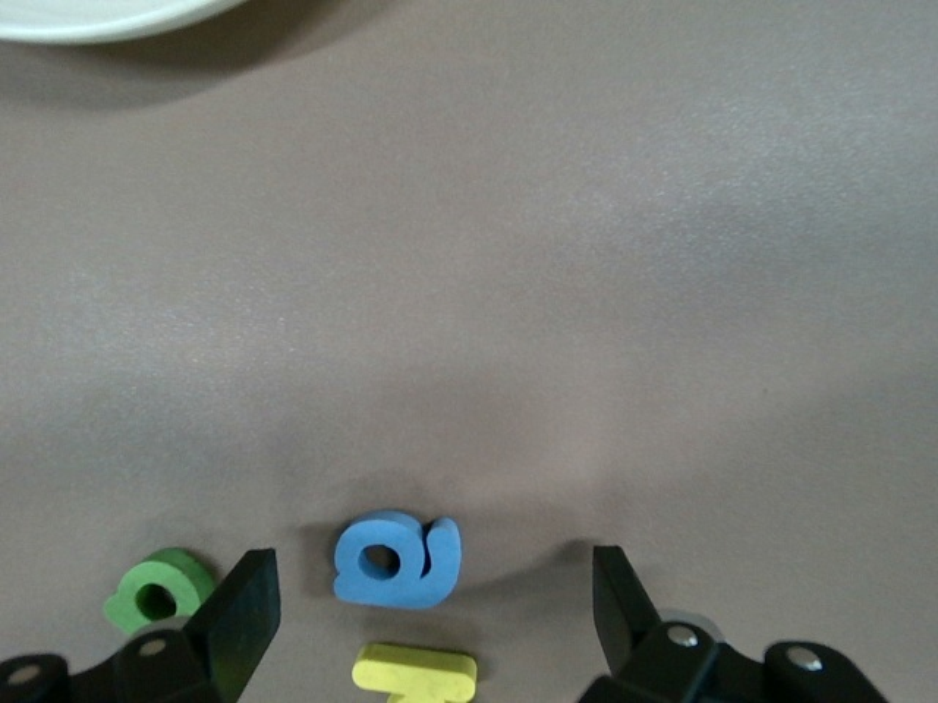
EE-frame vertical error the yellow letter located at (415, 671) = down: 23mm
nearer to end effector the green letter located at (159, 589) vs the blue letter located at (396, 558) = the blue letter
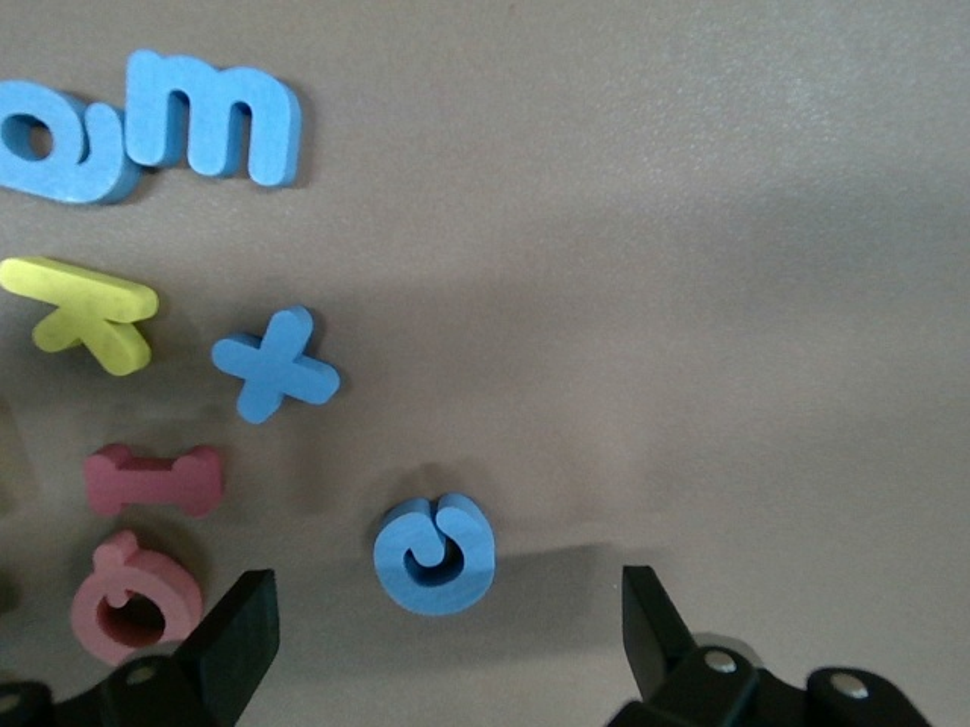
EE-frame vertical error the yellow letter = up: 75mm
